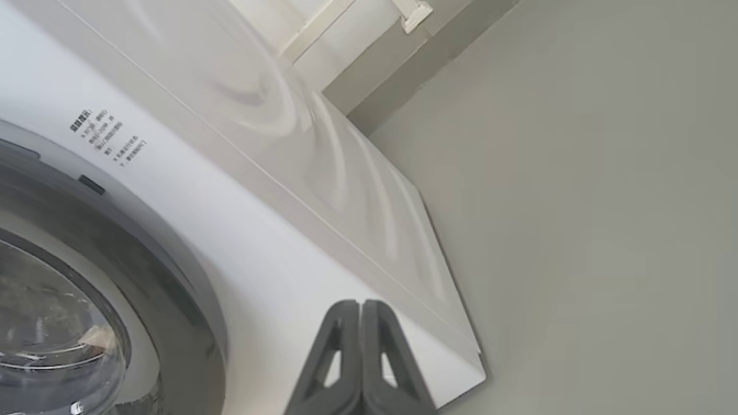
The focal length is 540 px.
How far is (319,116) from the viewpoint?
2.567 ft

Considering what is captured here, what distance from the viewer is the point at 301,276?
48.6 cm

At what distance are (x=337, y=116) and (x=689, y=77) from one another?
48.8cm

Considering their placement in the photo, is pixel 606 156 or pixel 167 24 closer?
pixel 167 24

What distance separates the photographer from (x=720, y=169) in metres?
0.605

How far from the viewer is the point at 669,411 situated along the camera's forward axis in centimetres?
47.5

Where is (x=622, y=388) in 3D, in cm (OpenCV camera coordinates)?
(24.9, 17.8, 52.0)

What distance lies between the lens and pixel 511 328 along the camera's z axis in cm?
66.0

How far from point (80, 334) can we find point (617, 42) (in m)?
0.866

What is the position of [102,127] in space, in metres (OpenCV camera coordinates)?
(-0.196, -0.058, 0.393)

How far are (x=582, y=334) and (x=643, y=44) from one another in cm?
47.9

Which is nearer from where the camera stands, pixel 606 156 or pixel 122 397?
pixel 122 397

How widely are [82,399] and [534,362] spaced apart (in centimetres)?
51.0

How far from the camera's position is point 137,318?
0.444m

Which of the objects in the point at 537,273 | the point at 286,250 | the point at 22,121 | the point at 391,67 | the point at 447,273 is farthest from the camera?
the point at 391,67

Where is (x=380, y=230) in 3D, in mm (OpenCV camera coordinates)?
(12, 28, 649)

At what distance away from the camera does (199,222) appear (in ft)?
1.454

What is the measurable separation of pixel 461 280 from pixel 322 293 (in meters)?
0.330

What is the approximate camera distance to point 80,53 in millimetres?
374

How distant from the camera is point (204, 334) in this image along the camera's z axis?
45.1 centimetres

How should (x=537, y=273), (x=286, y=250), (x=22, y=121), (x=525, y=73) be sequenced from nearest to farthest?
(x=22, y=121), (x=286, y=250), (x=537, y=273), (x=525, y=73)

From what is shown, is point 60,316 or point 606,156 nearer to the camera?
point 60,316

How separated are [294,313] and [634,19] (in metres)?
0.727
